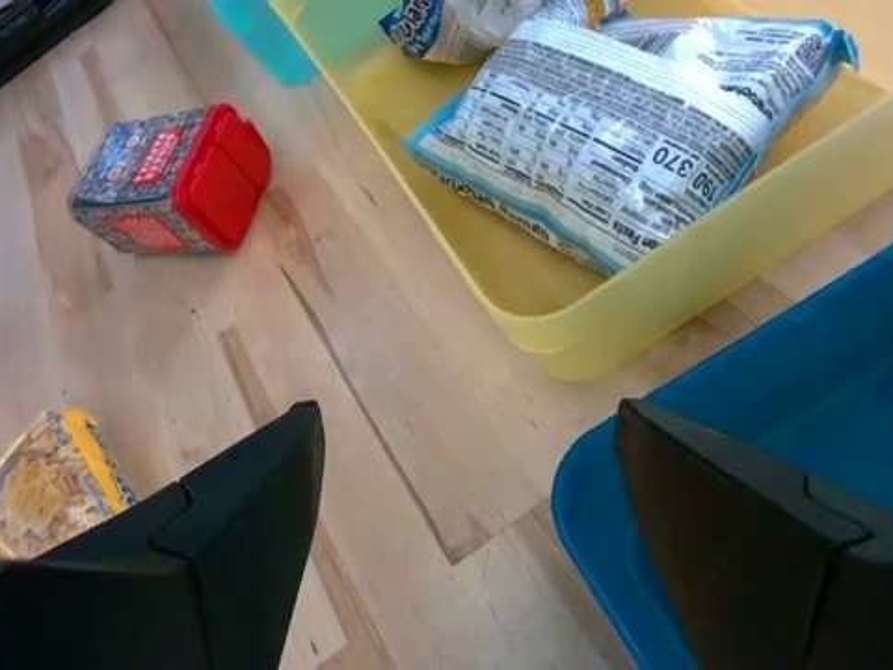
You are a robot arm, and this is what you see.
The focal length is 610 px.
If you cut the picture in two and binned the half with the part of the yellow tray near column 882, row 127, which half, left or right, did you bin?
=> right
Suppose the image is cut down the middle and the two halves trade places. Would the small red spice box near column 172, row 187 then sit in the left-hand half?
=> no
